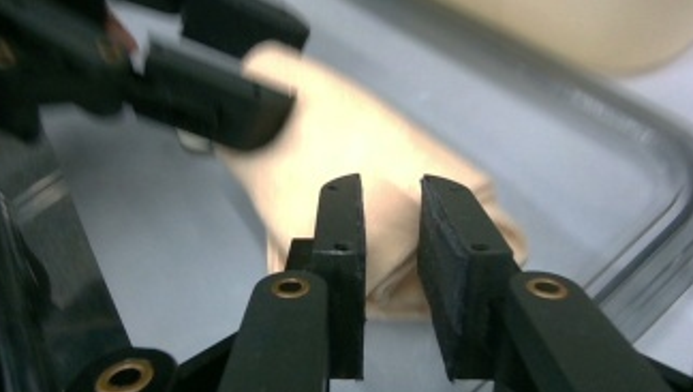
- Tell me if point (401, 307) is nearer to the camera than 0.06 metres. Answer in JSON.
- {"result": false}
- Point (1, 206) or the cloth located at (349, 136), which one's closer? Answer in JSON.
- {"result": "cloth located at (349, 136)"}
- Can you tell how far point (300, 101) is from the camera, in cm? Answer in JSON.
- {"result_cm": 12}
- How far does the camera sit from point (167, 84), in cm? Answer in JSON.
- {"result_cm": 12}
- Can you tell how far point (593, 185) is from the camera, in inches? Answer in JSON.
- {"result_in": 5}
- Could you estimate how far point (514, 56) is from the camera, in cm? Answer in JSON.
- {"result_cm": 17}
